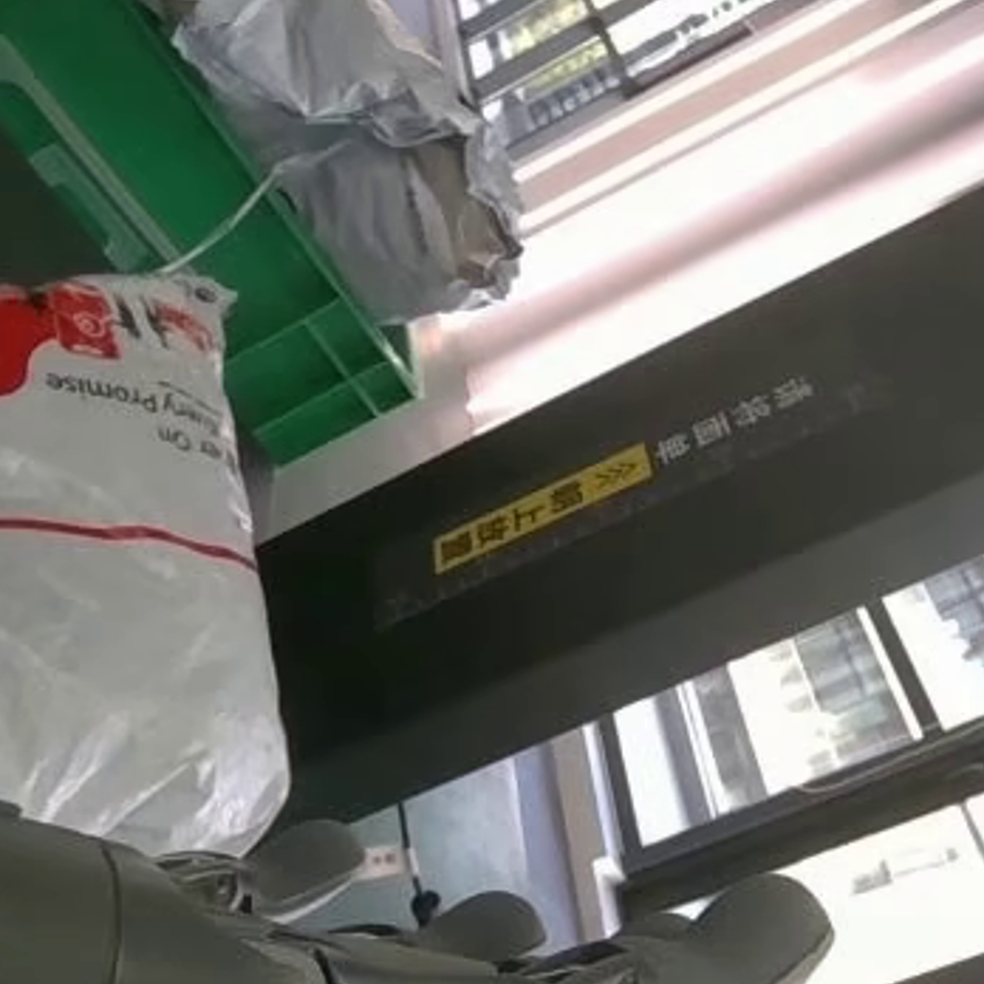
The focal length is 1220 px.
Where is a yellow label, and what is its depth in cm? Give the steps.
Pixel: (620, 470)
Opposite edges: (435, 558), (647, 459)
Apparent size = sqrt((647 - 435)**2 + (558 - 459)**2) = 234 px
Real size ~ 9.4 cm
Distance = focal length * real size / apparent size = 1220 * 9.4 / 234 = 49.0 cm
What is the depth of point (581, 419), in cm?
50.0
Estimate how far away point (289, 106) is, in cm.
59.6
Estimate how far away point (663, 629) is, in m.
0.439
